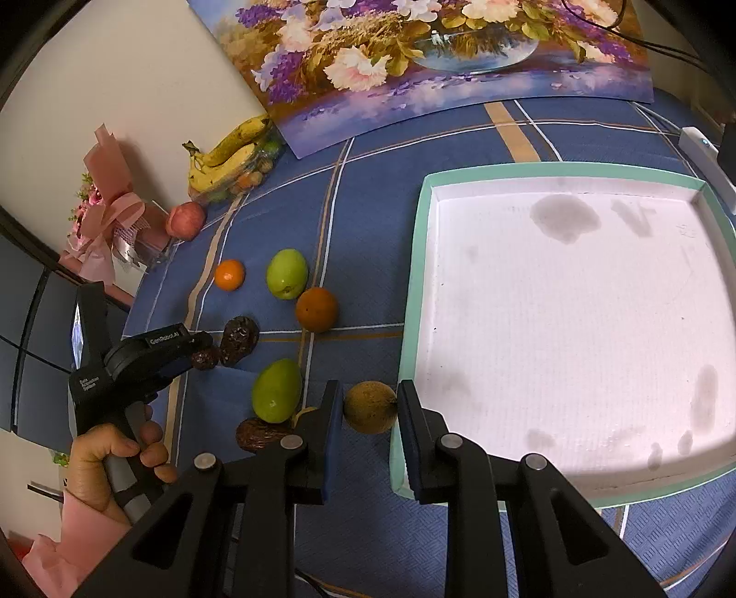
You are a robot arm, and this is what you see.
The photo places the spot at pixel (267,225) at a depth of 0.340 m.
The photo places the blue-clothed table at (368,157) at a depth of 0.305 m.
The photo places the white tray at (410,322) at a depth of 0.170 m.
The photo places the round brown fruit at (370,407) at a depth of 0.119 m.
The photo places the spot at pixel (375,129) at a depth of 0.333 m.
